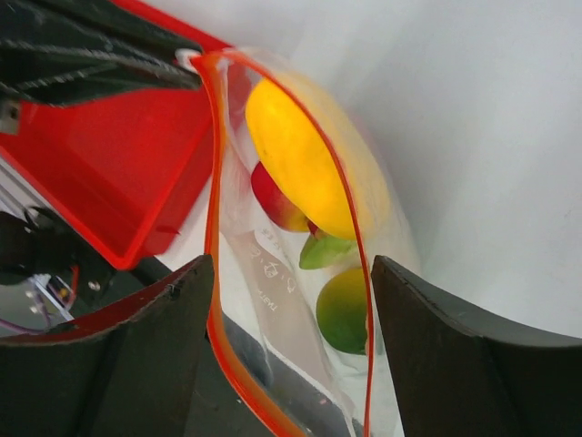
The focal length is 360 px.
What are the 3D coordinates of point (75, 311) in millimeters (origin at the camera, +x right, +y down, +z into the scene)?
(-347, 153, 552)

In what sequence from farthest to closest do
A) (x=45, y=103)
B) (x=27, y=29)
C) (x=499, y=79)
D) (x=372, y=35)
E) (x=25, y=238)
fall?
(x=25, y=238) → (x=372, y=35) → (x=499, y=79) → (x=45, y=103) → (x=27, y=29)

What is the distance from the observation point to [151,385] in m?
0.09

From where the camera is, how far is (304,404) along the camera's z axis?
1.353 ft

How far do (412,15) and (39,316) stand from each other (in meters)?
0.70

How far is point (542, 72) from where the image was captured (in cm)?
35.0

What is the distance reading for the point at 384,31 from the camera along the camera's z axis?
41.3cm

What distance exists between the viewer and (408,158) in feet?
1.28

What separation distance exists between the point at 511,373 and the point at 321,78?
1.407ft

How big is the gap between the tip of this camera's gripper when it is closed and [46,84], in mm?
141

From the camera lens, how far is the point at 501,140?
357mm

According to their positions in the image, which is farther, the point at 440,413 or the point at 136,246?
the point at 136,246

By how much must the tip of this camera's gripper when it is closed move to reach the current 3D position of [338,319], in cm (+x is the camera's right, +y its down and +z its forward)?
(3.3, 6.0, 11.2)

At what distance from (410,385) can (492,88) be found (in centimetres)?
36.1

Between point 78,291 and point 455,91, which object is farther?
point 78,291

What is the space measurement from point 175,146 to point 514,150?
0.43 m

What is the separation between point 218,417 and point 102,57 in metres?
0.43

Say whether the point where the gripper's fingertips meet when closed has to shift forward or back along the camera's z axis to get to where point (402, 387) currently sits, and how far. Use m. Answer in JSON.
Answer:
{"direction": "back", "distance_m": 0.042}

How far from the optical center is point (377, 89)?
0.41 metres

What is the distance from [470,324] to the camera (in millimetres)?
76

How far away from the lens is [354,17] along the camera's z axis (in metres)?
0.43

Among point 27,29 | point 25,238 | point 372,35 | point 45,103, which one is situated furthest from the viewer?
point 25,238

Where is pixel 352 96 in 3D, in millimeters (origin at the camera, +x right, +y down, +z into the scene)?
(66, -139, 420)

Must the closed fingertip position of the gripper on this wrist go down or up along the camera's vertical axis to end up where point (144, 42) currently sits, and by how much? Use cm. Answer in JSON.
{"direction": "up", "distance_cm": 9.8}

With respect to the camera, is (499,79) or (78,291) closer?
(499,79)

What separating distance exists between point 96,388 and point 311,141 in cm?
15.5

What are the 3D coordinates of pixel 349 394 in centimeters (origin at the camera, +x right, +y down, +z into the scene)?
(5.9, 19.9, 38.9)
